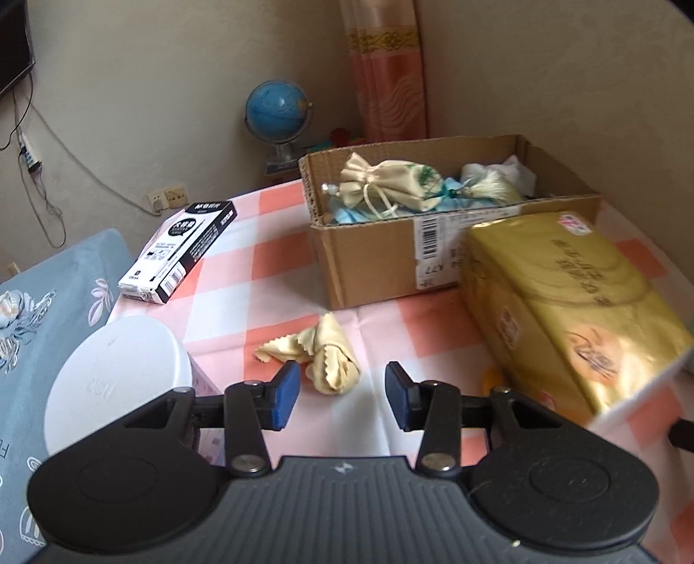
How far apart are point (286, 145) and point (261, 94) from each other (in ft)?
0.69

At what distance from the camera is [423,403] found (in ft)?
0.32

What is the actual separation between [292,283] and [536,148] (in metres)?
0.27

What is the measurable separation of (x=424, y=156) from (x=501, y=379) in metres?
0.22

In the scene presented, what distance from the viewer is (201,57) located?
0.82 m

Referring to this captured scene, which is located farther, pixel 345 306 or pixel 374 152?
pixel 374 152

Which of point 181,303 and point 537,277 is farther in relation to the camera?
point 181,303

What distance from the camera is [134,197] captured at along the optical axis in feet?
3.58

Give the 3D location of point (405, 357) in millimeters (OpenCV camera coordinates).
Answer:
(38, 40, 192)

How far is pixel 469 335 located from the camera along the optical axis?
0.641 ft

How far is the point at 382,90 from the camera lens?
0.68 meters

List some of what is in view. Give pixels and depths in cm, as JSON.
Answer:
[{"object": "cream pouch", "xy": [385, 182], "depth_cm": 21.6}, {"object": "cardboard box", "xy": [438, 256], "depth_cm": 20.1}, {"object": "crumpled yellow cloth", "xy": [323, 360], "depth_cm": 16.7}, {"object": "white-lidded jar", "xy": [116, 385], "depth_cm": 12.0}, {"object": "globe", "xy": [277, 108], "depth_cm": 84.5}]

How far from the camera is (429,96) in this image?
0.70m

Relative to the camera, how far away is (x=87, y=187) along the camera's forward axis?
0.99 m

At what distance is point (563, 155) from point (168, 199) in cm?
130.2

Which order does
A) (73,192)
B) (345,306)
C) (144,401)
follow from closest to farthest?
1. (144,401)
2. (345,306)
3. (73,192)

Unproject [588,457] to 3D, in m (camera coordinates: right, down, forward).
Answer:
(0.054, 0.036, 0.048)

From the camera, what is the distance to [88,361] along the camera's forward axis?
0.13 meters
